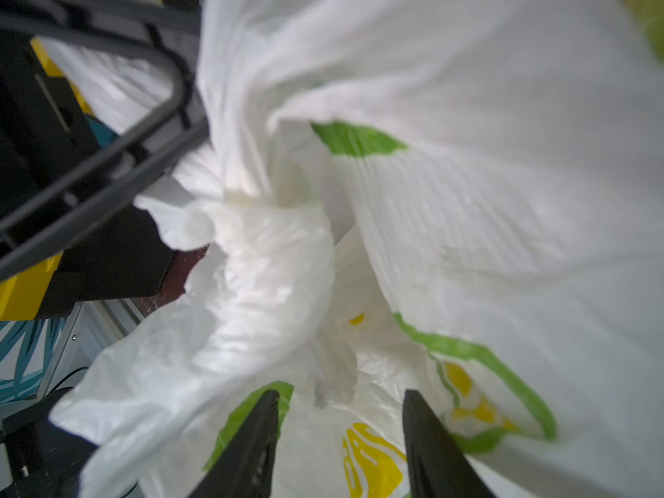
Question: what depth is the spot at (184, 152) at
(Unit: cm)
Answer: 6.5 cm

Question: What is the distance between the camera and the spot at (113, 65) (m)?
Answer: 0.062 m

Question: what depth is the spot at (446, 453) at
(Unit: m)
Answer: 0.066 m

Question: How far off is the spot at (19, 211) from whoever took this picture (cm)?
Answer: 6.2 cm

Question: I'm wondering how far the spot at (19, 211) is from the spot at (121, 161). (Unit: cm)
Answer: 2.3 cm

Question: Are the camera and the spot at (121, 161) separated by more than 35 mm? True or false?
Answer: true

